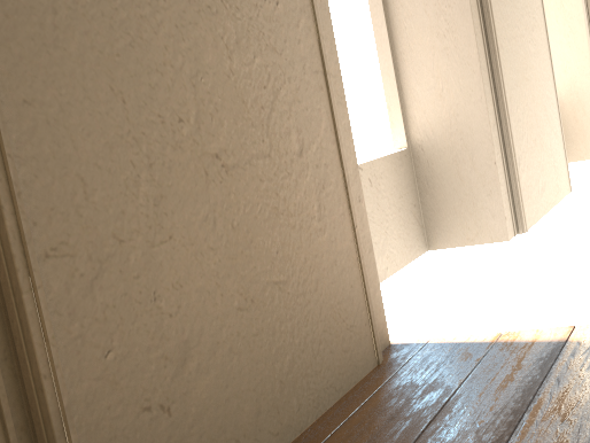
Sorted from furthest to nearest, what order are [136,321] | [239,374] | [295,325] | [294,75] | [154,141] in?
[294,75], [295,325], [239,374], [154,141], [136,321]

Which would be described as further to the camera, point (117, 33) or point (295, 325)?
point (295, 325)

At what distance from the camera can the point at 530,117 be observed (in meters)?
11.9

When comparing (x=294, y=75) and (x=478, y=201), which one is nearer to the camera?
(x=294, y=75)

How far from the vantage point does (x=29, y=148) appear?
12.7 ft

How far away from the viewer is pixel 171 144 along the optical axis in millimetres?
4735

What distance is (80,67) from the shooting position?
4207 mm

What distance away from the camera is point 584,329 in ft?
21.1

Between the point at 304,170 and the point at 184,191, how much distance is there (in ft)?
4.42

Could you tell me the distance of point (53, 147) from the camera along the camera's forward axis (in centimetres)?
399

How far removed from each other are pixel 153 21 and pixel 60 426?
1.91 m

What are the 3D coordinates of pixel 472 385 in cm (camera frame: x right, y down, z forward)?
(101, 94, 575)

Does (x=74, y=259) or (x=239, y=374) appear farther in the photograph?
(x=239, y=374)

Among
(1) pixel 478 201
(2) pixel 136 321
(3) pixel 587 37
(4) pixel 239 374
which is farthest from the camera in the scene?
(3) pixel 587 37

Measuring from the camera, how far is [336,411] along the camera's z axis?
228 inches

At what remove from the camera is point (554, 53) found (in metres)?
17.7

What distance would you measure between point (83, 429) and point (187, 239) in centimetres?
113

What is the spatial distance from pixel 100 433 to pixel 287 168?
2213 mm

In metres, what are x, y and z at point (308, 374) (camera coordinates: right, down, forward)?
(0.08, 0.85, 5.69)

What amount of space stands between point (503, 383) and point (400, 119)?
547cm

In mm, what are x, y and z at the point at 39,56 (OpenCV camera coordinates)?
(-957, -621, 3985)

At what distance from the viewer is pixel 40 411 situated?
3777mm

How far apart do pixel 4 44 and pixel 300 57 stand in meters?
2.57
